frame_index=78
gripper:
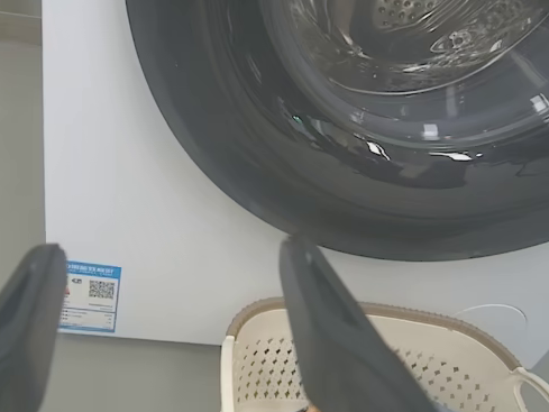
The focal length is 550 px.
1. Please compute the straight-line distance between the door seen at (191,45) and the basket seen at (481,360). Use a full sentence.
The vector from the door seen at (191,45) to the basket seen at (481,360) has a length of 16.9 in.
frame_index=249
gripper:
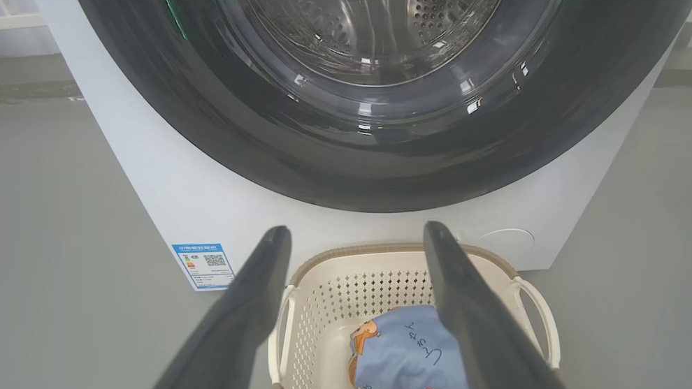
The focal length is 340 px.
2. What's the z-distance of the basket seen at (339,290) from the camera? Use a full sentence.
The camera sees the basket seen at (339,290) at a depth of 19.6 in.
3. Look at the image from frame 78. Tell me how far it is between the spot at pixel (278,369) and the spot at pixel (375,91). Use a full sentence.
A straight line from the spot at pixel (278,369) to the spot at pixel (375,91) would be 12.0 in long.
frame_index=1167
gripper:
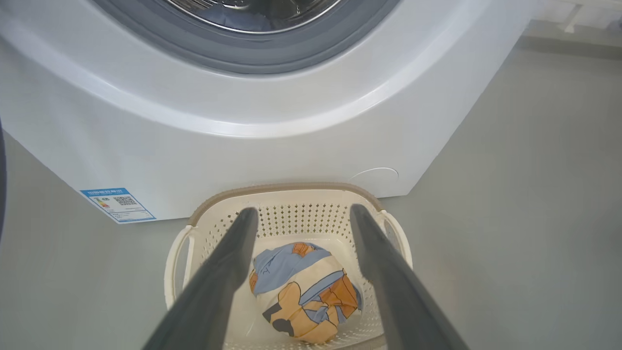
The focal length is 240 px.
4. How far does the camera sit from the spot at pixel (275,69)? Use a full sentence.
Relative to the camera, the spot at pixel (275,69) sits at a depth of 10.7 in.
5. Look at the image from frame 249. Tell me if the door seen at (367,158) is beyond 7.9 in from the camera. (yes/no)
yes
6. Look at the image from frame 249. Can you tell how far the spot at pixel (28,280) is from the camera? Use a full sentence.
The spot at pixel (28,280) has a depth from the camera of 24.3 in.
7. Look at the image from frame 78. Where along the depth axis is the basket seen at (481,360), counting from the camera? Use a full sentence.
The camera depth at the basket seen at (481,360) is 23.2 in.
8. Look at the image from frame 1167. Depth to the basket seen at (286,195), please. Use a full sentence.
The basket seen at (286,195) is at a depth of 15.6 in.
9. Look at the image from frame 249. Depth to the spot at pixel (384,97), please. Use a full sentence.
The spot at pixel (384,97) has a depth from the camera of 15.2 in.
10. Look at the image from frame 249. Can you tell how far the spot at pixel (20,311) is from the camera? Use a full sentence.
From the lens, the spot at pixel (20,311) is about 22.4 in away.
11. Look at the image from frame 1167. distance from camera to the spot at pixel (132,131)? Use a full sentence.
The z-distance from the camera to the spot at pixel (132,131) is 11.0 in.
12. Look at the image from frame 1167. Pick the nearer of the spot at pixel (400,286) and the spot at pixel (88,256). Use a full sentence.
From the camera's viewpoint, the closer of the spot at pixel (400,286) and the spot at pixel (88,256) is the spot at pixel (400,286).
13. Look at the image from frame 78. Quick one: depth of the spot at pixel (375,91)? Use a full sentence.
The camera sees the spot at pixel (375,91) at a depth of 19.6 in.
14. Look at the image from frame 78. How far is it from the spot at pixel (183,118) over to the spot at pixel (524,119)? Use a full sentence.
Going straight from the spot at pixel (183,118) to the spot at pixel (524,119) covers 11.5 in.
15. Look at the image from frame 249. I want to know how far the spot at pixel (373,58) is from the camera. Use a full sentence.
Relative to the camera, the spot at pixel (373,58) sits at a depth of 14.7 in.
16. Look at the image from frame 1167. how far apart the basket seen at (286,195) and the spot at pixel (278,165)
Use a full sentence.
The 3D distance between the basket seen at (286,195) and the spot at pixel (278,165) comes to 2.1 in.
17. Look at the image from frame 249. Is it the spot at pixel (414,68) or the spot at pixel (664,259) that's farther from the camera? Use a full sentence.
Of the spot at pixel (414,68) and the spot at pixel (664,259), the camera is farther from the spot at pixel (664,259).
